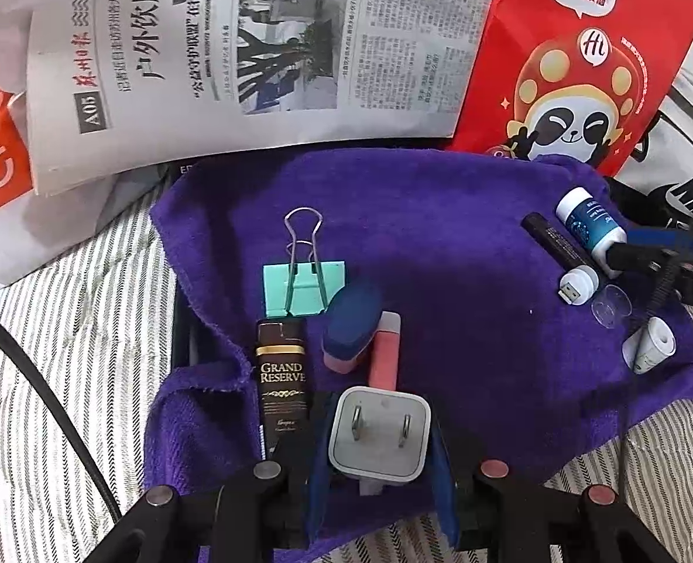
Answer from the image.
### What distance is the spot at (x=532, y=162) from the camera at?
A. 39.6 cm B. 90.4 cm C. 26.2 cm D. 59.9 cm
C.

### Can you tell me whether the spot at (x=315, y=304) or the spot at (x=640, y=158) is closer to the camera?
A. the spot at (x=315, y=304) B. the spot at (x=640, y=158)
A.

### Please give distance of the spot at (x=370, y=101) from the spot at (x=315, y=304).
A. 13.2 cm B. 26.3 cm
A.

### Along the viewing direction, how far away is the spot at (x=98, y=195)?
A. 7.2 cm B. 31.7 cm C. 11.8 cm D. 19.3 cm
D.

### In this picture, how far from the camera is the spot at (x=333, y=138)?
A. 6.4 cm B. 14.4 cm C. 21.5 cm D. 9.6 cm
C.

